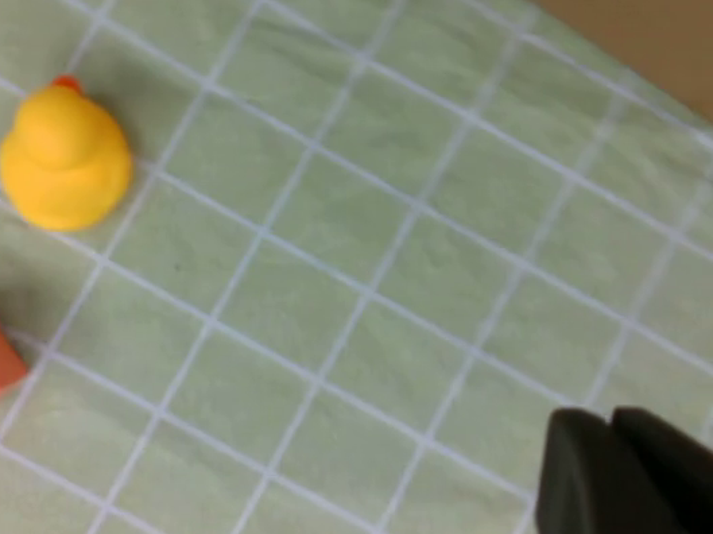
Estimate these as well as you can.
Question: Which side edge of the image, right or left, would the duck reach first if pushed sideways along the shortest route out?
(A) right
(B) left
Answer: (B)

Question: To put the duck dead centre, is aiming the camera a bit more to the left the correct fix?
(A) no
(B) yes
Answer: (B)

